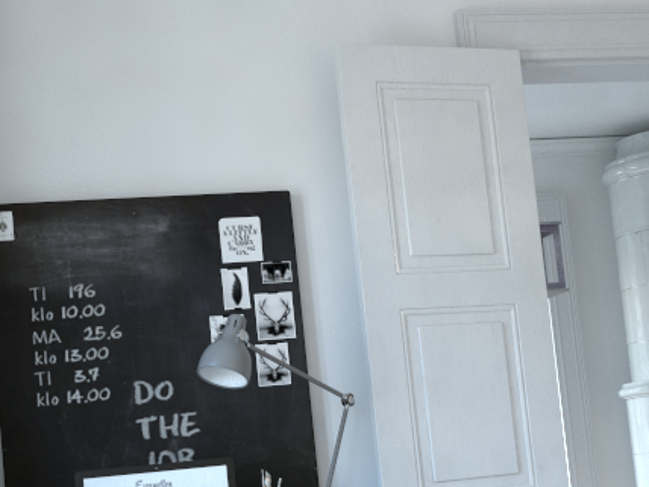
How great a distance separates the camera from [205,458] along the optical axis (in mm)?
4103

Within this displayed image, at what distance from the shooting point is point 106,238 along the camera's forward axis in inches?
164

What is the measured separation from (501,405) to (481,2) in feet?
4.57

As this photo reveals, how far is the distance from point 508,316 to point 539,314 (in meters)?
0.11

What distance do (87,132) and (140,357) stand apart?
73 centimetres

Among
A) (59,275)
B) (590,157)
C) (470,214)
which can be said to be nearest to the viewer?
(59,275)

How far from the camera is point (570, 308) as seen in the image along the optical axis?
7.74m

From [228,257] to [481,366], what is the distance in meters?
0.88

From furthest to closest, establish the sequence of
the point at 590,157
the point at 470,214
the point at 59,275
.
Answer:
the point at 590,157 → the point at 470,214 → the point at 59,275

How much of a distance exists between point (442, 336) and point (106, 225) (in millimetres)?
1105

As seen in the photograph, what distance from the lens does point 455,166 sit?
4402 mm

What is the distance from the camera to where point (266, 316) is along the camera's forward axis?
4232 millimetres

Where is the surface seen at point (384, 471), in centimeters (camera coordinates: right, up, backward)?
(18, -70, -410)

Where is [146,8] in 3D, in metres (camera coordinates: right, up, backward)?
(-0.57, 0.75, -4.40)

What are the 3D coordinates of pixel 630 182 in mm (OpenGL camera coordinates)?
(1717, 338, -7578)

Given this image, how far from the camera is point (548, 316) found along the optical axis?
442 centimetres

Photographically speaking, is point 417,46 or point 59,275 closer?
point 59,275

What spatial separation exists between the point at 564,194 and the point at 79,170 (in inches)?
166

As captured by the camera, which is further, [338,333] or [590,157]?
[590,157]

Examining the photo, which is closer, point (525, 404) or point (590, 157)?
point (525, 404)

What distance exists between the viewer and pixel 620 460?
303 inches

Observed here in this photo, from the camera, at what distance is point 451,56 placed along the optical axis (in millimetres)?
4475

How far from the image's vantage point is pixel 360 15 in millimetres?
4558
